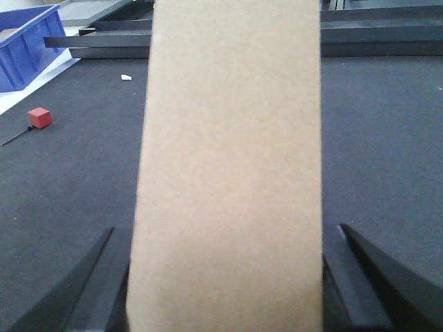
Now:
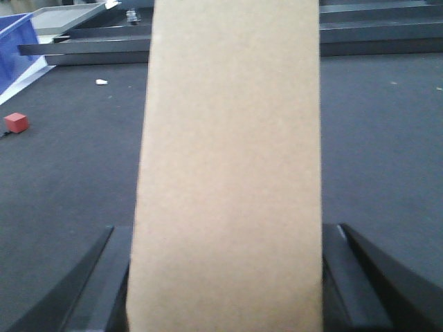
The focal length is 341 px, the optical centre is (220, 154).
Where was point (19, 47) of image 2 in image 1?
[44, 38]
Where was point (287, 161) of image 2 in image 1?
moved
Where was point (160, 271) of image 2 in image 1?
moved
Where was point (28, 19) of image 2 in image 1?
[55, 10]
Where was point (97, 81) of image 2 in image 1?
[121, 77]
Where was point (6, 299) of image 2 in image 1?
[21, 311]
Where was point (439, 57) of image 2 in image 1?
out of view
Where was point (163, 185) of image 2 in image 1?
moved
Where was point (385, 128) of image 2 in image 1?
[433, 139]
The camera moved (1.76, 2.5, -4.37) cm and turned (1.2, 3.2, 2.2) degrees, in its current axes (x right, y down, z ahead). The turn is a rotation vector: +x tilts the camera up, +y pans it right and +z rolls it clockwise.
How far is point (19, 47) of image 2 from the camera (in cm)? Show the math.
In image 1: (44, 38)
Lens distortion: small
Corrected for the turn = (44, 38) rotated by (-1.2, -3.2, -2.2) degrees = (16, 50)
Disparity in x = 16 − 19 = -3 px, too small to triangulate
Depth ≈ 122.5 cm
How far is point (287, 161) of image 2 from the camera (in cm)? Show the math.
In image 1: it moved, so can't triangulate
Depth ≈ 9.1 cm
